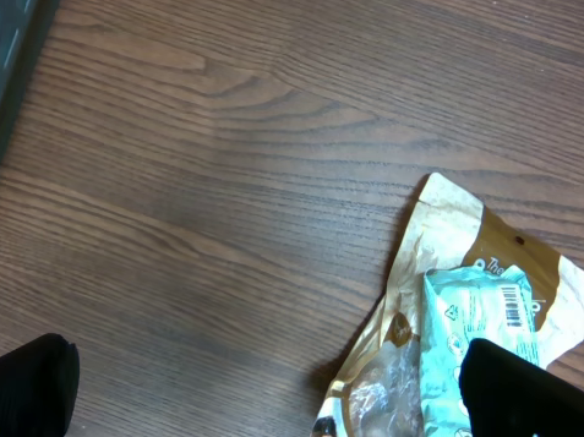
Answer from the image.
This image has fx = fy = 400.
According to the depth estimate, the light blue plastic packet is 23.7 cm from the camera.
